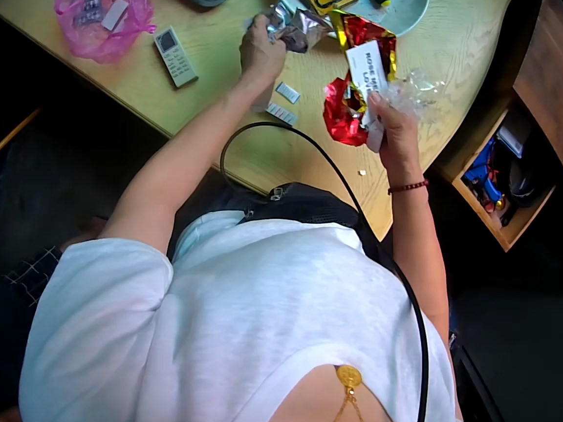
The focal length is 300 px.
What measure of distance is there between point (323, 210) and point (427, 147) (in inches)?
11.46

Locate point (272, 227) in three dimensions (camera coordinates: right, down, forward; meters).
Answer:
(-0.011, 0.019, 0.360)

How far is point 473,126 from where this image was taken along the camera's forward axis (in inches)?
20.04

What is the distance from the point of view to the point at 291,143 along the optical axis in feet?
1.759

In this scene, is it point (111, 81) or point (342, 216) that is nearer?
point (342, 216)

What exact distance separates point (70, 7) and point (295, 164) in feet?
1.835

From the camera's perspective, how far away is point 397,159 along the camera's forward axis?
1.200ft

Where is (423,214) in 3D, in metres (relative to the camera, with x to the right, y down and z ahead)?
(0.189, 0.009, 0.367)

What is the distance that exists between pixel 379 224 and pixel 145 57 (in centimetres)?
56.2

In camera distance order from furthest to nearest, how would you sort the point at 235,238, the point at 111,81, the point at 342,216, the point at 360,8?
the point at 111,81
the point at 360,8
the point at 342,216
the point at 235,238

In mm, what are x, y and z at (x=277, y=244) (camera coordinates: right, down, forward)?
(-3, 28, 253)

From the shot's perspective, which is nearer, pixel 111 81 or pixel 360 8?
pixel 360 8

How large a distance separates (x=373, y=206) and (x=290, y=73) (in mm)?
288

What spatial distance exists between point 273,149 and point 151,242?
0.305 meters

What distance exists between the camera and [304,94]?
51.1 centimetres

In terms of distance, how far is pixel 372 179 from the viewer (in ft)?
1.801

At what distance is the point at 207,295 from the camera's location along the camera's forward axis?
7.43 inches

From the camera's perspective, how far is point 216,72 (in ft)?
1.646

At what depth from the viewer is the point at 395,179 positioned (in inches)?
15.24

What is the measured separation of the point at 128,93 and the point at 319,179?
413 mm

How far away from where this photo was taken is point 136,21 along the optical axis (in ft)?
1.290

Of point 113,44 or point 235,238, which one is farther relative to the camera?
point 113,44

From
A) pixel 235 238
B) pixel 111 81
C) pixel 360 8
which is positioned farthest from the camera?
pixel 111 81
